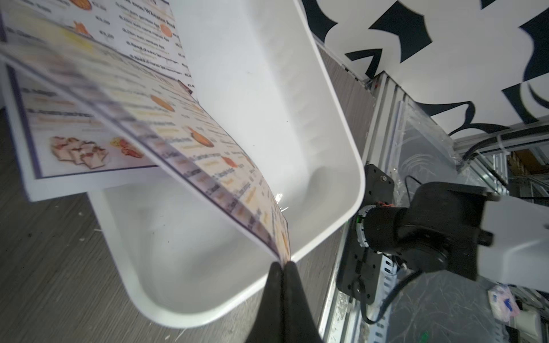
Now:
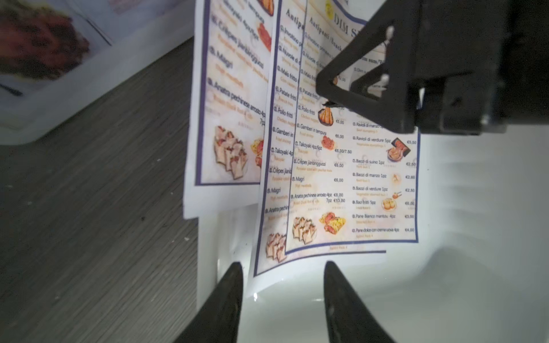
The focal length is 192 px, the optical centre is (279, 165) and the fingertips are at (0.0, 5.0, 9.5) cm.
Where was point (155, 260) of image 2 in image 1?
[53, 265]
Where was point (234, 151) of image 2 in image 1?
[84, 150]
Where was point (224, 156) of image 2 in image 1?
[70, 155]
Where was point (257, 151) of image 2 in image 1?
[122, 145]
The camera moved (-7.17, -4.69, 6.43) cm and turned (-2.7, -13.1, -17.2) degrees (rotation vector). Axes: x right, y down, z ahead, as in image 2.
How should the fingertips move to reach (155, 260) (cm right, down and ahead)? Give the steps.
Same point in image 1: (53, 265)
Lens distortion: small
Without the rotation = (53, 265) rotated by (2.7, 13.1, 17.2) degrees = (126, 185)
Shift in y = 185 - 260 = -75 px
Pixels from centre = 185 - 165 = 20 px
Depth = (focal length * move down - pixels from centre * move ahead) / shift = (192 * (-4.69) - 20 * 6.43) / (-75) = (-900.48 - 128.6) / (-75) = -1029.08 / (-75) = 13.7 cm
Right of the camera ≈ -8.9 cm
Down from the camera ≈ 6.4 cm
From the fingertips = (right, down, depth) - fingertips = (-8.9, 6.4, 13.7) - (0.0, 5.0, 9.5) = (-8.9, 1.4, 4.2) cm
Between the fingers? no
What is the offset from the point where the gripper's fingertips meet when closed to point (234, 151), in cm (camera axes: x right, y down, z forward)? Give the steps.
Same point in image 1: (84, 150)
Lens distortion: small
Without the rotation = (84, 150) rotated by (2.7, 13.1, 17.2) degrees = (167, 102)
Shift in x = 167 - 234 = -67 px
Pixels from centre = 167 - 279 = -112 px
Depth = (focal length * move right - pixels from centre * move ahead) / shift = (192 * (-7.17) - (-112) * 6.43) / (-67) = (-1376.64 - (-720.16)) / (-67) = -656.48 / (-67) = 9.8 cm
Right of the camera = (x - centre x) * depth / focal length = (234 - 279) * 9.8 / 192 = -2.3 cm
Down from the camera = (y - centre y) * depth / focal length = (151 - 165) * 9.8 / 192 = -0.7 cm
From the fingertips = (right, down, depth) - fingertips = (-2.3, -0.7, 9.8) - (0.0, 5.0, 9.5) = (-2.3, -5.7, 0.3) cm
Between the fingers? no
